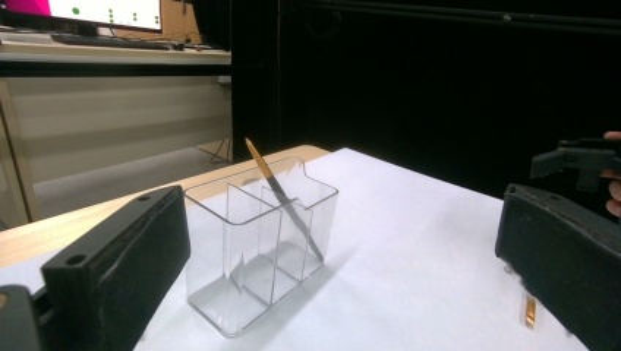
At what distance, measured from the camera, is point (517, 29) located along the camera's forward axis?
0.96 metres

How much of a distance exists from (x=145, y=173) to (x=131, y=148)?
43.3 centimetres

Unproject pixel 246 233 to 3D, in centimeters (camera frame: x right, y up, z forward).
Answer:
(-4.1, -3.7, 20.2)

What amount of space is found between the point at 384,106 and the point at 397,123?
90 mm

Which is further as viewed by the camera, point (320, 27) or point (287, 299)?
point (320, 27)

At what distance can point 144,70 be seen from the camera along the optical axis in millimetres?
1034

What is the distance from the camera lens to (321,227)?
28.9 centimetres

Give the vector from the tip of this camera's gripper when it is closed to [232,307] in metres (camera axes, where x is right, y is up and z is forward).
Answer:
(-0.066, -0.088, 0.114)

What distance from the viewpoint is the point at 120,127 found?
1.43 meters

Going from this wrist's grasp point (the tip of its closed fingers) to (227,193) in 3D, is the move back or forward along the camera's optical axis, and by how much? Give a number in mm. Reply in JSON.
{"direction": "forward", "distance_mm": 133}

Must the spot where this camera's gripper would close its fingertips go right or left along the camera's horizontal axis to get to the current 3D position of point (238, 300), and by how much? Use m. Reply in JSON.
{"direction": "left", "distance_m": 0.061}

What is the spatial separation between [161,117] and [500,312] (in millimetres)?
1643

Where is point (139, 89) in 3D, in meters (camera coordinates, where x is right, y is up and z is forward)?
(-0.784, 0.393, 1.447)

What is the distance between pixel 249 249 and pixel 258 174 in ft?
0.28

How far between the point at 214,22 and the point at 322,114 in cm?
107.6

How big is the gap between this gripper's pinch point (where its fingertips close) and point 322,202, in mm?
160

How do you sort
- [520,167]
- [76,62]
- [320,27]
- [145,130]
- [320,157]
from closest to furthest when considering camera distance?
[320,157]
[76,62]
[520,167]
[320,27]
[145,130]

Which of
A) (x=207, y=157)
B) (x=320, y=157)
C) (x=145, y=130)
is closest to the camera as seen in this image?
(x=320, y=157)

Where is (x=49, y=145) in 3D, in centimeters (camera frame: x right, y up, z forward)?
(-101.2, 11.7, 121.6)

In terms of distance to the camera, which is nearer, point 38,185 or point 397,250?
point 397,250

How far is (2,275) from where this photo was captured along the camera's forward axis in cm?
25.8

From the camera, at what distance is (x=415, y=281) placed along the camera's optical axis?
32.2 centimetres

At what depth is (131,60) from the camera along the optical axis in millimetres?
1290

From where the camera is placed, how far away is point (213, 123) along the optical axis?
1.88 m

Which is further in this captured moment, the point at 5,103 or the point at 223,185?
the point at 5,103

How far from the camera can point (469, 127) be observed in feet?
3.65

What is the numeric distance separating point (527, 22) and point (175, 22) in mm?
2633
